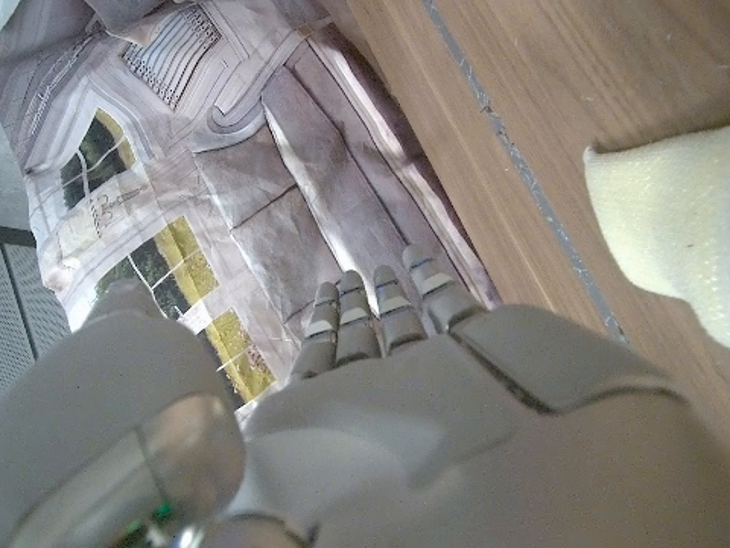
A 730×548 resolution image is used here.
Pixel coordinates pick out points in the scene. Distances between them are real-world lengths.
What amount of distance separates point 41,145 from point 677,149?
105.3 cm

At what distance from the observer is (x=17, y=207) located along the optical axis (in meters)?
1.212

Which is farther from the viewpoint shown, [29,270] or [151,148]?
[29,270]

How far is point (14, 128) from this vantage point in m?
0.695

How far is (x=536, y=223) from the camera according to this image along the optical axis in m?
0.340

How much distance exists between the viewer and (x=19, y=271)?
1.213 meters

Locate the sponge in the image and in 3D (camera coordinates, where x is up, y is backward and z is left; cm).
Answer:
(691, 229), at (1.6, -15.5, -12.7)

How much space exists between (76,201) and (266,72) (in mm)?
474

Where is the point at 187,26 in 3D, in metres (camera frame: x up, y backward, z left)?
(0.430, -0.609, 0.337)

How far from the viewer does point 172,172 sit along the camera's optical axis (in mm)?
638

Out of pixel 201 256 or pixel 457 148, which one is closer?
pixel 457 148

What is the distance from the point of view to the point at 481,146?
1.230 feet

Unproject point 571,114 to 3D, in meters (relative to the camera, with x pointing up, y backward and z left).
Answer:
(0.090, -0.231, -0.124)

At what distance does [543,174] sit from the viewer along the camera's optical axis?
290 millimetres

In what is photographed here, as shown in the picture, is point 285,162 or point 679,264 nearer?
point 679,264

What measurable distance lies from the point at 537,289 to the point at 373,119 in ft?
1.266

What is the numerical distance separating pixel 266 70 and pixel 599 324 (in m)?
0.619

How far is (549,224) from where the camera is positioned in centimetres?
31.9
